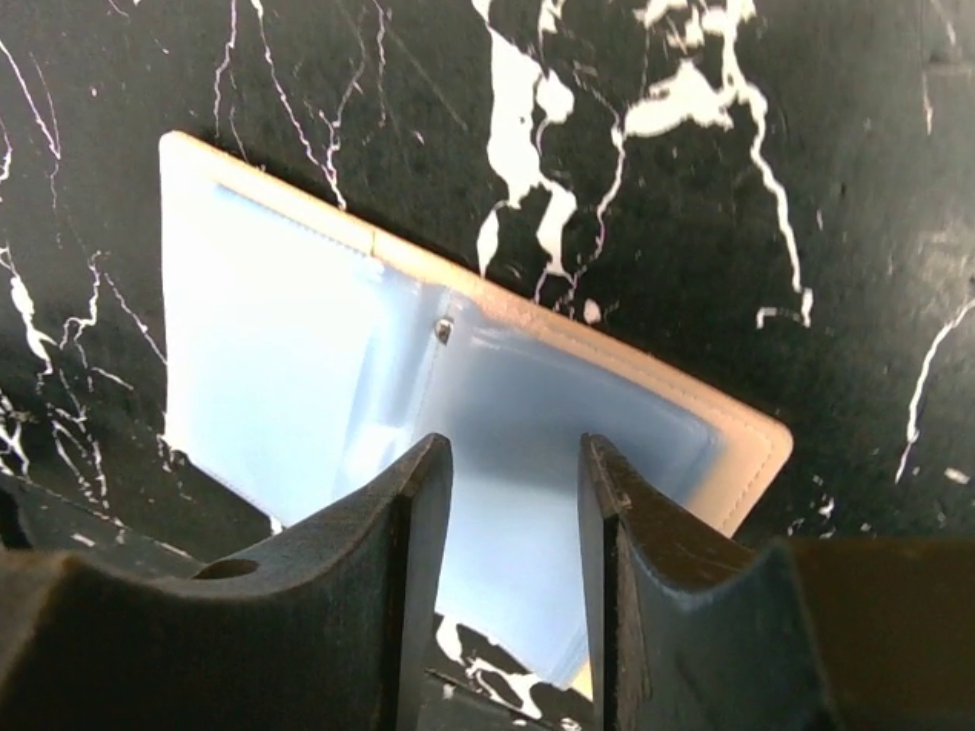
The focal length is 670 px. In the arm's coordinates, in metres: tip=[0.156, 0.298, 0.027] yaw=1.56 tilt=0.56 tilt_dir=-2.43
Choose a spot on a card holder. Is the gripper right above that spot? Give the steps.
Card holder: at (350, 347)
Spot straight below the gripper: (529, 424)
Gap right in the image ~ -0.047 m
Gap up in the image ~ 0.012 m
Image right, in the arm's axes = (cos(yaw), sin(yaw)) = (cos(1.56), sin(1.56)) = (0.011, 1.000)
Image up, in the arm's axes = (-sin(yaw), cos(yaw)) = (-1.000, 0.011)
Move = gap right * image right + gap up * image up = -0.047 * (0.011, 1.000) + 0.012 * (-1.000, 0.011) = (-0.013, -0.047) m
Target = tip + move = (0.156, 0.298) + (-0.013, -0.047) = (0.143, 0.251) m
Distance to move = sqrt((-0.013)**2 + (-0.047)**2) = 0.049 m
Lined up (within 0.02 m)? 0.049 >= 0.02, so no
